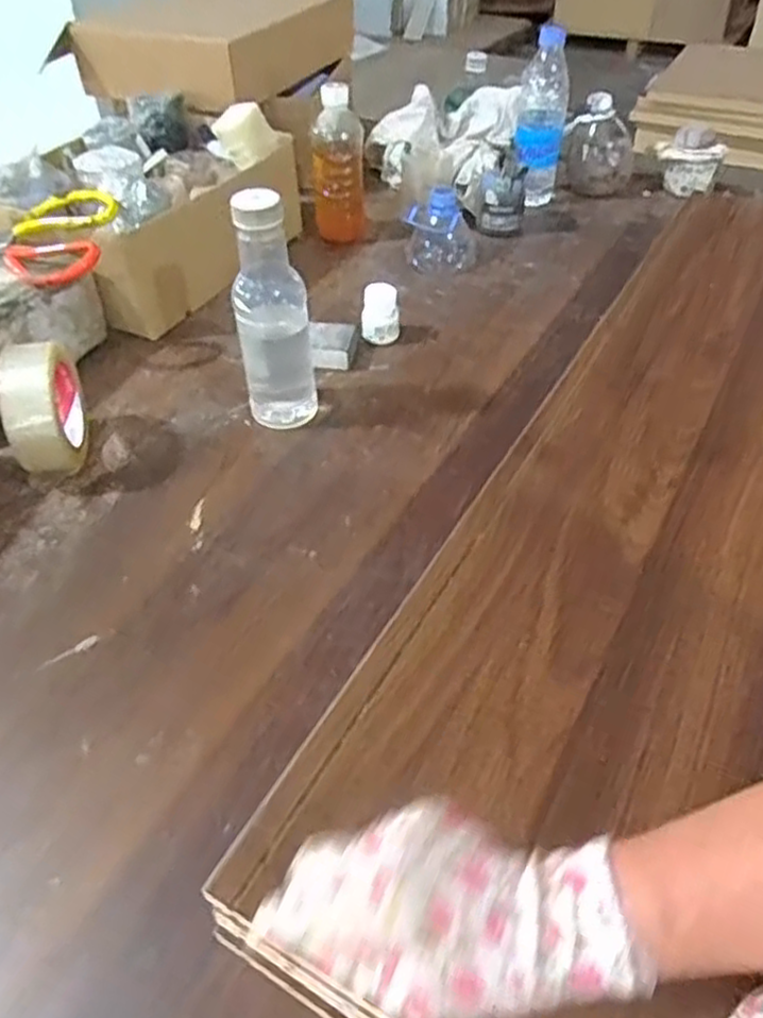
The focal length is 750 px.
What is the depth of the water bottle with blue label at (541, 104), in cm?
102.0
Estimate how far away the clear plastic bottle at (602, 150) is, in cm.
107.9
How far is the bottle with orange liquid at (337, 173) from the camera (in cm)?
94.0
